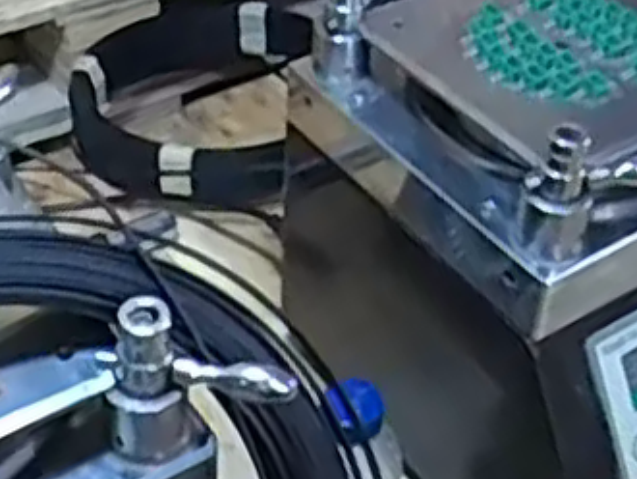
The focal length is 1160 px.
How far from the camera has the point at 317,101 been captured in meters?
0.670

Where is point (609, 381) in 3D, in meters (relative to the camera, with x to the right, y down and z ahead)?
(0.148, 0.072, 0.603)

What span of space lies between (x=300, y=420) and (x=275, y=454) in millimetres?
17

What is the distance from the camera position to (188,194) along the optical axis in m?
0.914

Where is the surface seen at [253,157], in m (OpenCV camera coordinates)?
(-0.052, -0.066, 0.935)

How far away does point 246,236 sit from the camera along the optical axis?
92.5 cm

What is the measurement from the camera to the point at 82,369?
45.7cm

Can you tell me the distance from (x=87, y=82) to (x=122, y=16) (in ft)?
0.307

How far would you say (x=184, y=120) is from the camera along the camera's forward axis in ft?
3.362

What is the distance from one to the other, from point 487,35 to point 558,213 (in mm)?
127

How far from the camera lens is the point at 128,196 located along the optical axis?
942 mm

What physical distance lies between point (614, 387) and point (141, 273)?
0.911ft

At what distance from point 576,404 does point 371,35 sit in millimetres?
225

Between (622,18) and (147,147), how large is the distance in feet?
1.368

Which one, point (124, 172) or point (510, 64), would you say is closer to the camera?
point (510, 64)

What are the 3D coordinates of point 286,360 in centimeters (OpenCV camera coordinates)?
(-1.3, 4.9, 48.3)

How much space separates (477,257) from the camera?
589mm

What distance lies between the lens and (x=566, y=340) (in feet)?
1.947

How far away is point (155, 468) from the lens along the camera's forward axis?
466 mm
